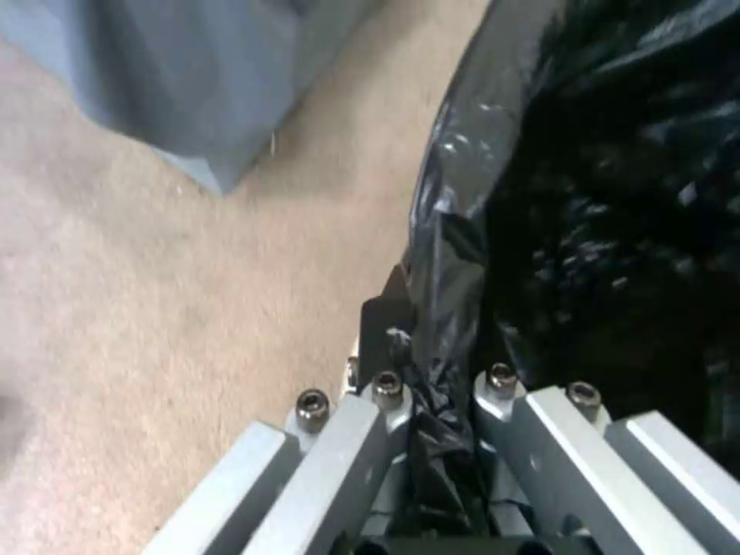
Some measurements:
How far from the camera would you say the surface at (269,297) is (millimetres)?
Roughly 412 millimetres from the viewpoint.
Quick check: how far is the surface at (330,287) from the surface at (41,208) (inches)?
Looks like 14.9 inches.
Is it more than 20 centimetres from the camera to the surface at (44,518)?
Yep
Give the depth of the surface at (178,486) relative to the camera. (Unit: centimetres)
The surface at (178,486) sits about 35.0 centimetres away.
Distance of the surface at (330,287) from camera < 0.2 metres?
Nope
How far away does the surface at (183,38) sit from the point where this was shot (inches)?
Somewhere near 10.4 inches.
